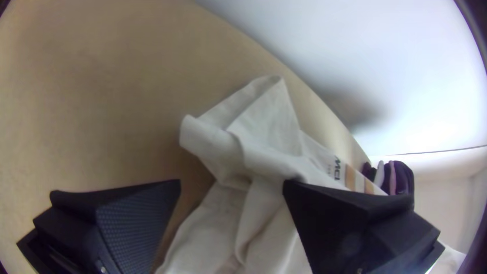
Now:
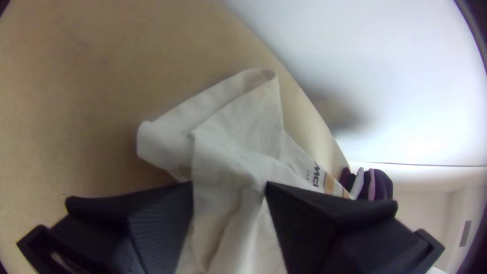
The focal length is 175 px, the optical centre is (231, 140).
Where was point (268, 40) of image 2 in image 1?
[279, 47]
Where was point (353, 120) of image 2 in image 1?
[369, 114]
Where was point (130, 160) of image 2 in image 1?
[171, 156]
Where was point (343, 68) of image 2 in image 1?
[351, 65]
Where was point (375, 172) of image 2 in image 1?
[395, 164]
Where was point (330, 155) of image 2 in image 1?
[349, 150]
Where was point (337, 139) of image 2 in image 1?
[355, 135]
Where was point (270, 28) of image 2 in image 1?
[279, 36]
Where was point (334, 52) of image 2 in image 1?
[340, 51]
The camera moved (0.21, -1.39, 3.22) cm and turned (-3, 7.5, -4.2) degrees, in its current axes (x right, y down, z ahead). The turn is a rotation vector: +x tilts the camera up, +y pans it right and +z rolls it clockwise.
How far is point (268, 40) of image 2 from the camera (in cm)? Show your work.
In image 1: (279, 47)
Lens distortion: too large to triangulate
Depth by eye ≈ 34.8 cm
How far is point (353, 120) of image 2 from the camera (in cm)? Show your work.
In image 1: (369, 114)
Lens distortion: too large to triangulate
Depth by eye ≈ 52.7 cm
